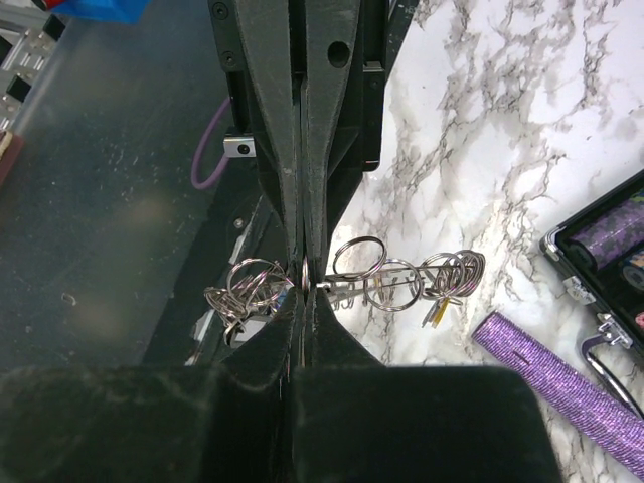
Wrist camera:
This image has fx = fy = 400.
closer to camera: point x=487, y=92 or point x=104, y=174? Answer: Point x=487, y=92.
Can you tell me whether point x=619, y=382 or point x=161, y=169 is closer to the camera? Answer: Point x=619, y=382.
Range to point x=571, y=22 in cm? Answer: Approximately 47.1 centimeters.
